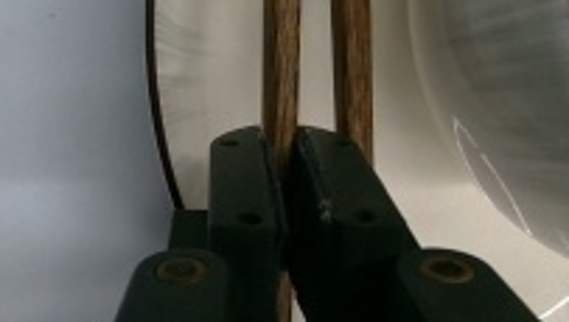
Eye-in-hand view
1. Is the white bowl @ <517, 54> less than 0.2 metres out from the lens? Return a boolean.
true
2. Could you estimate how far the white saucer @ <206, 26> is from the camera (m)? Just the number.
0.119
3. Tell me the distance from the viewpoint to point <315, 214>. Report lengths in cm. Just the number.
8.5
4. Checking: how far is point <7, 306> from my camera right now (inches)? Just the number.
4.5
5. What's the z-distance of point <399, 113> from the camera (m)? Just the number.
0.145
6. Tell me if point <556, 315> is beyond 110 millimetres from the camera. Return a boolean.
true
